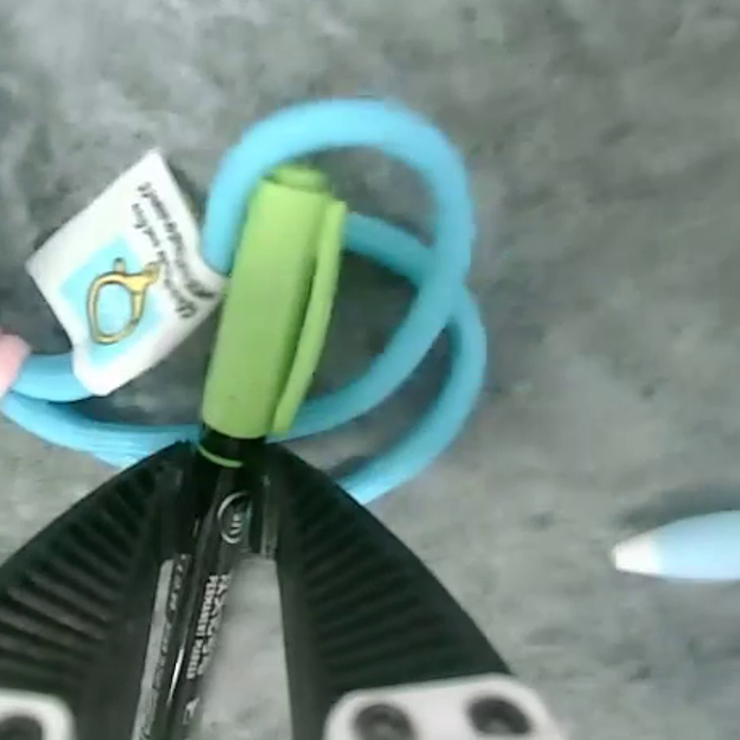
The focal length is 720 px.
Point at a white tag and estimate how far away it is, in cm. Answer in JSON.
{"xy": [128, 274], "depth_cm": 11.8}
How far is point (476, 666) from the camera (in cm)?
8.4
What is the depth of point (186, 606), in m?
0.125
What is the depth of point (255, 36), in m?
0.111
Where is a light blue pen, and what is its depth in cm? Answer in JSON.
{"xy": [698, 548], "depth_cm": 12.5}
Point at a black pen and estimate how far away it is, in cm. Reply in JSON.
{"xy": [263, 311], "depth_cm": 11.0}
